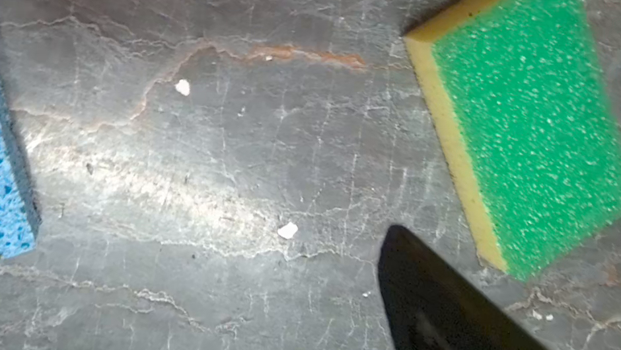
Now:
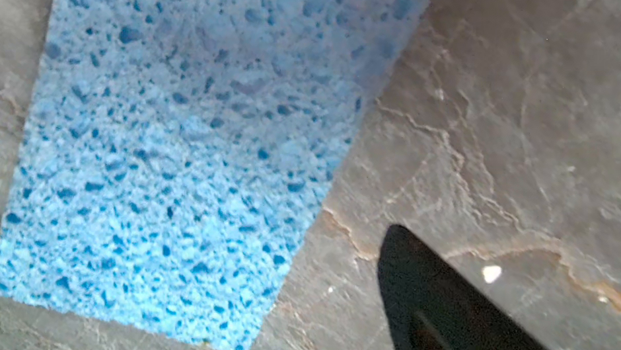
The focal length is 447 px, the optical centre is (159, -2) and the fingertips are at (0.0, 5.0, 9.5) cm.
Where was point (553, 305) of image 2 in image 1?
[242, 82]
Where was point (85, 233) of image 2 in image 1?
out of view
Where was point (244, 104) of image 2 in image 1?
out of view
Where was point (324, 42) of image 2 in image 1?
out of view
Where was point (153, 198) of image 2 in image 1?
out of view
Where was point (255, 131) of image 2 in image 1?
out of view
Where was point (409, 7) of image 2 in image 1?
out of view
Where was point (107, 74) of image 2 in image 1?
out of view
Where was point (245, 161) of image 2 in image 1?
out of view
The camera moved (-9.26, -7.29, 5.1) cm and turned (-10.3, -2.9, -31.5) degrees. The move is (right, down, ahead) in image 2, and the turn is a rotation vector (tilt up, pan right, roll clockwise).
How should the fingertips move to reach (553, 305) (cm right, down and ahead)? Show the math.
Match in image 1: (242, 82)
Lens distortion: small
With the camera's turn undone = (242, 82) rotated by (10.3, 2.9, 31.5) degrees = (228, 41)
Parallax in x = 228 - 553 = -325 px
Pixels from centre = 228 - 159 = 69 px
Depth = (focal length * move right - pixels from centre * move ahead) / parallax = (447 * (-9.26) - 69 * 5.1) / (-325) = (-4139.22 - 351.9) / (-325) = -4491.12 / (-325) = 13.8 cm
Right of the camera: about 12.2 cm
Down from the camera: about 8.9 cm
Offset = (right, down, depth) - fingertips = (12.2, 8.9, 13.8) - (0.0, 5.0, 9.5) = (12.2, 3.9, 4.3) cm
Would closing now pinch that exact spot? no
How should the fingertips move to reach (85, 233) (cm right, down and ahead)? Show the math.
Match in image 1: out of view, so can't triangulate
Depth: about 11.4 cm
Right of the camera: about -1.9 cm
Down from the camera: about 5.6 cm
Offset = (right, down, depth) - fingertips = (-1.9, 5.6, 11.4) - (0.0, 5.0, 9.5) = (-1.9, 0.6, 1.9) cm
Would closing now pinch that exact spot? maybe
